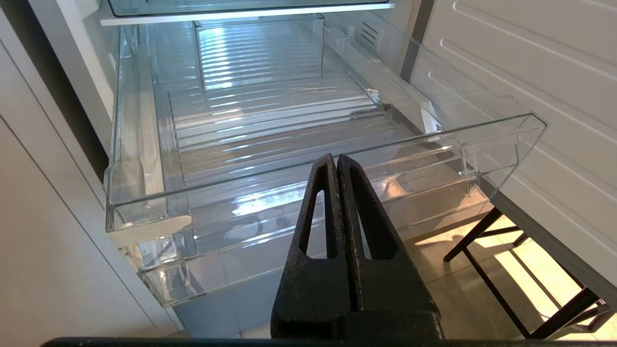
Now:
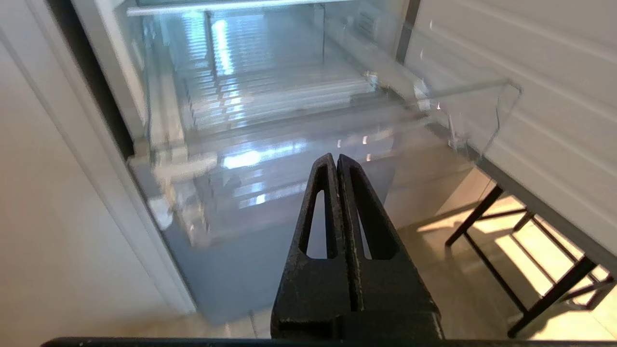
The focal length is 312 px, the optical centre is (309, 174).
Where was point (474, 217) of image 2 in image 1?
[474, 233]
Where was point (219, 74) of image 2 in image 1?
[207, 87]
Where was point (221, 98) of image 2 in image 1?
[209, 115]
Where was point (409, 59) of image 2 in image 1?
[415, 76]
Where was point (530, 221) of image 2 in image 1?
[530, 236]
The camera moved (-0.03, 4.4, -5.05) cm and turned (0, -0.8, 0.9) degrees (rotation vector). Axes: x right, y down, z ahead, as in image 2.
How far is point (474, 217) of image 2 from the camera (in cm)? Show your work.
Same point in image 1: (474, 233)
Lens distortion: small
Without the rotation = (474, 233) rotated by (0, 0.8, -0.9) degrees = (481, 231)
Shift in y = 231 - 217 = 14 px
Pixels from centre = 231 - 174 = 57 px
Depth = (focal length * move down - pixels from centre * move ahead) / shift = (312 * 4.4 - 57 * (-5.05)) / 14 = (1372.8 - (-287.85)) / 14 = 1660.65 / 14 = 118.6 cm
